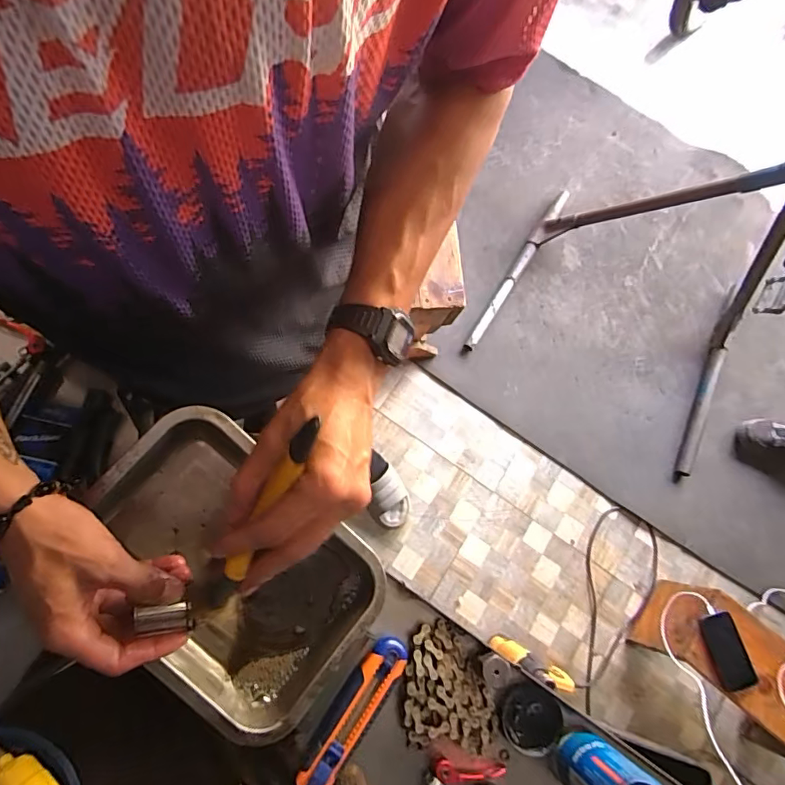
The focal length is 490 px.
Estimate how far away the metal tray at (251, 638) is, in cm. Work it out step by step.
Endpoints: (100, 480), (324, 681)
Real size ≈ 26.0 cm
Apparent size = √((324 - 100)² + (681 - 480)²) = 301 px
Distance from the camera = focal length · real size / apparent size = 490 · 26.0 / 301 = 42.3 cm
